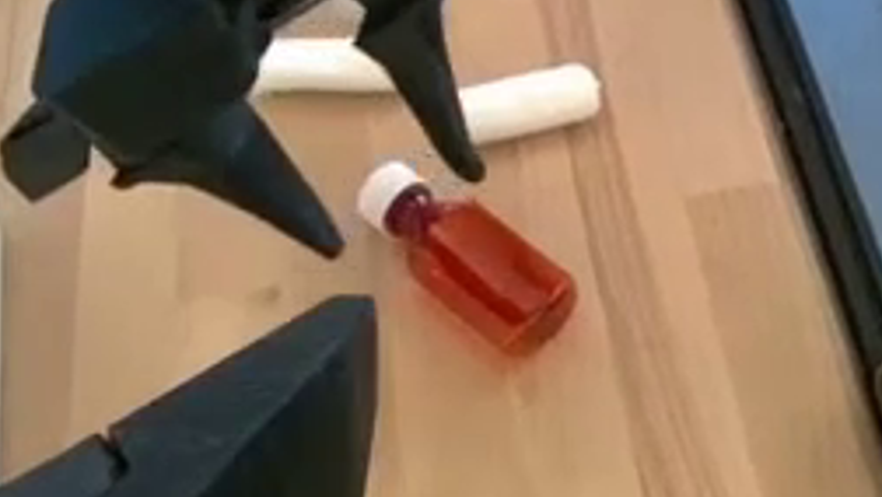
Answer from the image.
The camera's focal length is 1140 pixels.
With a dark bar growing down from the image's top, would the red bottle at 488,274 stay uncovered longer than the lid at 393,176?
yes
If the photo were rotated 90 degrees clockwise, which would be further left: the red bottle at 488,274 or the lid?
the red bottle
